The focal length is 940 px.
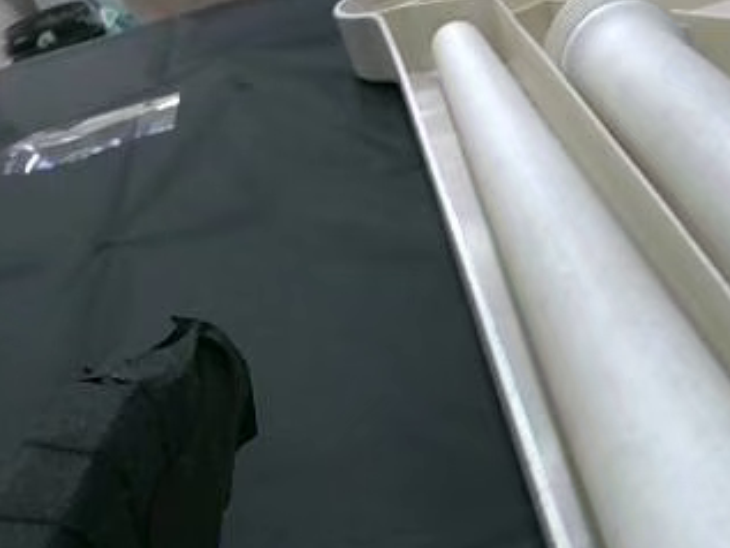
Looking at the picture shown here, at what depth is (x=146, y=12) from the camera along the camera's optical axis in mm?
1059

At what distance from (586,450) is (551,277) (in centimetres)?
5.3

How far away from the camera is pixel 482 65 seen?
0.352m

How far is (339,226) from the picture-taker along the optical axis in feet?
1.108

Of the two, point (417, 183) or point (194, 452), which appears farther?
point (417, 183)

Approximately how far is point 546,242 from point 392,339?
6.7cm

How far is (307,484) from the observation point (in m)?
0.230

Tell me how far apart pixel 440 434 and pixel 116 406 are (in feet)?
0.514

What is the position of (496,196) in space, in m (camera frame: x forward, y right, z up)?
(0.256, 0.036, 0.021)

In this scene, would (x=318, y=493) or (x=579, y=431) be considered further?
(x=318, y=493)

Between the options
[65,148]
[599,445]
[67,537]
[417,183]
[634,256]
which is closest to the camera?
[67,537]

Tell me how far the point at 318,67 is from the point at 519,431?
34.2 cm

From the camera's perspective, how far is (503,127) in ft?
0.944

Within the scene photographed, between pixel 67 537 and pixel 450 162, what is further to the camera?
pixel 450 162

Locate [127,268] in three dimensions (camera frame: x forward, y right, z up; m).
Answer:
(0.358, -0.085, 0.002)

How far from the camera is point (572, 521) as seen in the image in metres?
0.163

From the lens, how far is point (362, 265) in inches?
12.22

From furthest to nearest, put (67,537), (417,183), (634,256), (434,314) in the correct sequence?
(417,183) > (434,314) > (634,256) > (67,537)

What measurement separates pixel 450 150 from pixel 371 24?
0.149 meters

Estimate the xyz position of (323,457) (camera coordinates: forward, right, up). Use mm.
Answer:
(237, -10, -45)

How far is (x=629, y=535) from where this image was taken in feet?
0.466

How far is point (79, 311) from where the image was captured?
1.116 feet

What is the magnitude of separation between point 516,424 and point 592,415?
2.6 cm
